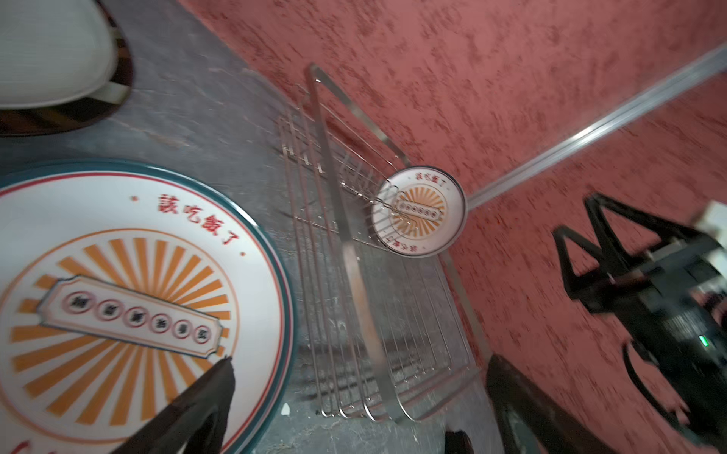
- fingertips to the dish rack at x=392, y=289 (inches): 15.7
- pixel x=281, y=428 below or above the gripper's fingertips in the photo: below
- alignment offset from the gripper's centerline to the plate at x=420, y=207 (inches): 4.8 to the right, then 4.2 down
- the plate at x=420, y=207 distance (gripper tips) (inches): 17.0
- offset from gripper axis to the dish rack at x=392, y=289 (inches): 2.6 to the right, then 9.0 down
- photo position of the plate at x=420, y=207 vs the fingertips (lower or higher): higher
